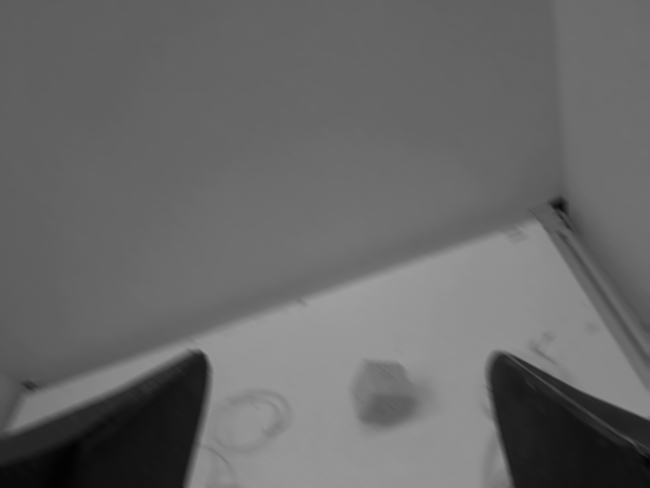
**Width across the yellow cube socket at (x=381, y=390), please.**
8.7 centimetres

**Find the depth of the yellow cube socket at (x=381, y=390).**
62.8 centimetres

